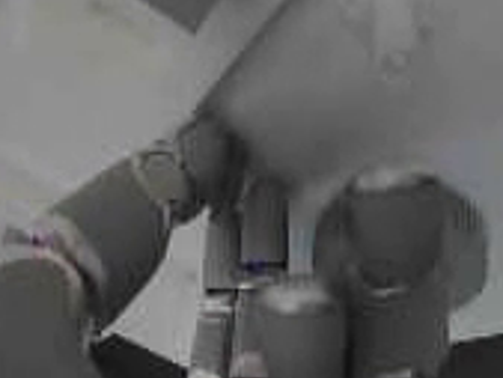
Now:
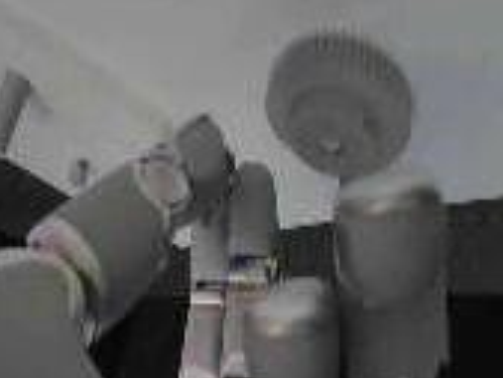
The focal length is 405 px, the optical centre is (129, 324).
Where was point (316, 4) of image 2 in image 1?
[382, 145]
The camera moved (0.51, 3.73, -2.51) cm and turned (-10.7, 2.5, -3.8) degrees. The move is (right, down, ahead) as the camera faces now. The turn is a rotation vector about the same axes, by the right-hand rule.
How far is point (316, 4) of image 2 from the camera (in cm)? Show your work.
Match in image 1: (382, 145)
Lens distortion: too large to triangulate
Depth by eye ≈ 11.9 cm
